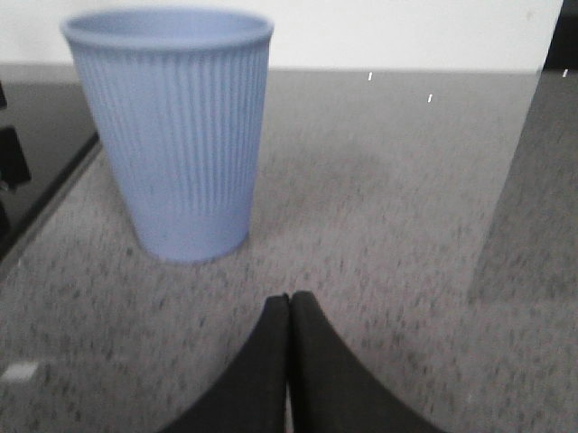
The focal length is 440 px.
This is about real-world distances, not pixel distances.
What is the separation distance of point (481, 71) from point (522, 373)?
0.477 metres

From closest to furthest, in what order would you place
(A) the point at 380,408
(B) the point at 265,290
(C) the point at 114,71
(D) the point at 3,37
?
(A) the point at 380,408
(C) the point at 114,71
(B) the point at 265,290
(D) the point at 3,37

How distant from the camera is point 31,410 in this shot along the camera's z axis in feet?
0.482

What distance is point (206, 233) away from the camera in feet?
0.674

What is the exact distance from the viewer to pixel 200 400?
70 millimetres

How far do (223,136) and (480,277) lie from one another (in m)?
0.140

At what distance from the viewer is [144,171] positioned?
178 mm

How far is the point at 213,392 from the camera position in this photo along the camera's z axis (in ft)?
0.235

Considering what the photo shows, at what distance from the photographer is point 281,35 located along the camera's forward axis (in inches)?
20.95

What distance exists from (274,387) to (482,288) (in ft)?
0.543

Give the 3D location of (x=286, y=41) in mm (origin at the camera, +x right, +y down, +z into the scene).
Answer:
(-7, -201, 536)

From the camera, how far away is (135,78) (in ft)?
0.500

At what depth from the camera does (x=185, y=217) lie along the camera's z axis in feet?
0.642

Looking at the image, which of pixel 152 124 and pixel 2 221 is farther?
pixel 2 221

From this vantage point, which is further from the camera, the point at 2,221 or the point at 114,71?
the point at 2,221

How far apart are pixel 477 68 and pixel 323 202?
407 mm

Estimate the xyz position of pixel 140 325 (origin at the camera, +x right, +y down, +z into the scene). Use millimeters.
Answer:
(-62, 48, 180)

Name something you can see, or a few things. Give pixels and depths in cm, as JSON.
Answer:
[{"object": "light blue ribbed paper cup", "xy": [176, 126], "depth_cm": 16.5}]
